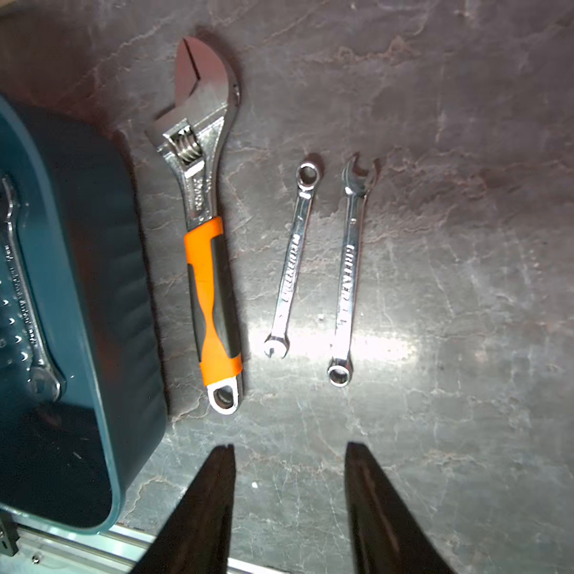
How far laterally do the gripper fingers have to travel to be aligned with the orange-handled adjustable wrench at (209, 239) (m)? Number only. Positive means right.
-0.044
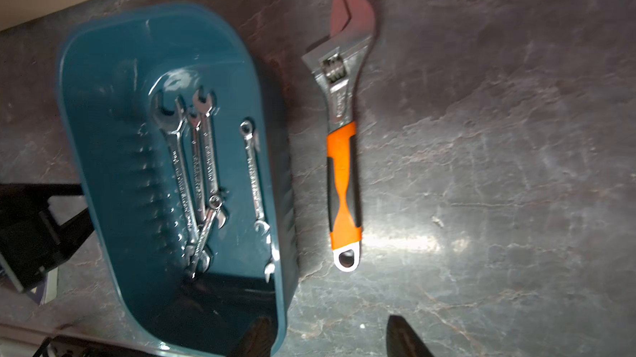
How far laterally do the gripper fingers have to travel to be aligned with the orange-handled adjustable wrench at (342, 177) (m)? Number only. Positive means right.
0.012
